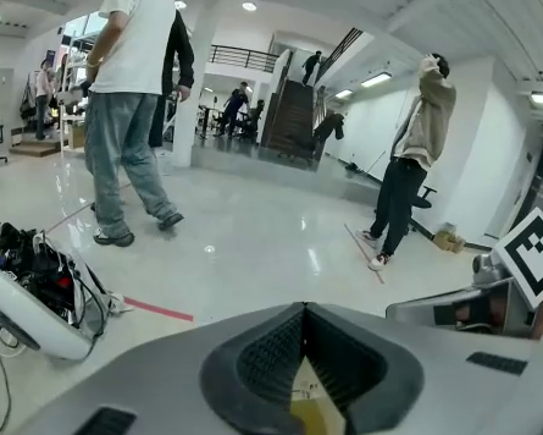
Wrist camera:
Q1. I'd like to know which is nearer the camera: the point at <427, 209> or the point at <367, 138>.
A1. point at <427, 209>

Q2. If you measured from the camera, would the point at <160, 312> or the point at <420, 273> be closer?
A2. point at <160, 312>

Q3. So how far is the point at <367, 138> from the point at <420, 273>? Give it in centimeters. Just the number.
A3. 390

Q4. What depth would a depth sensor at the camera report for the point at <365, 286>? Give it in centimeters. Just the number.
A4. 106

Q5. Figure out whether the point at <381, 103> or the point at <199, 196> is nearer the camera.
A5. point at <199, 196>

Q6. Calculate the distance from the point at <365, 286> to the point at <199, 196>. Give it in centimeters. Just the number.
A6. 167

